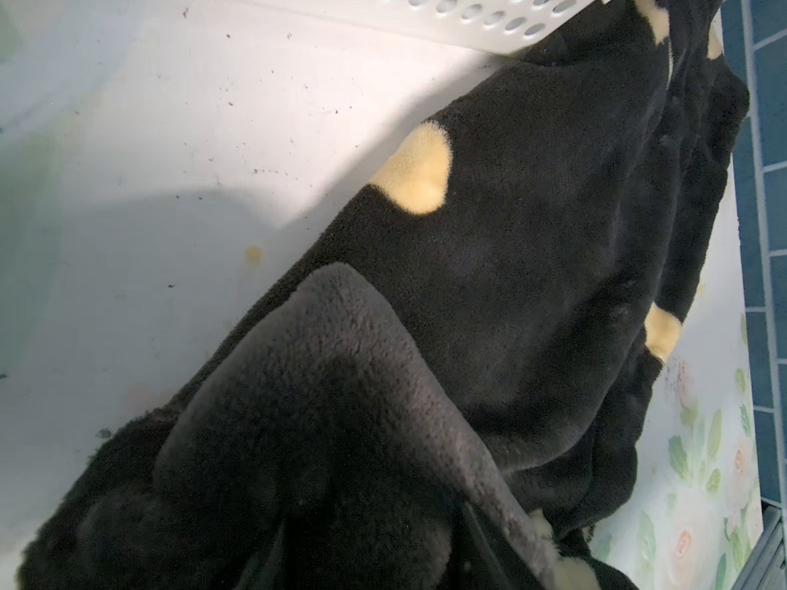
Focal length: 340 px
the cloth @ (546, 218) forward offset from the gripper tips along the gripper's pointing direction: 10.0cm
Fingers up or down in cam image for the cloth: up
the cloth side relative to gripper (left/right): right
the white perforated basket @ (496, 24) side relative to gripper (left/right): right
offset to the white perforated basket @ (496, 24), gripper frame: right by 5.1cm, up by 12.4cm, forward by 11.8cm
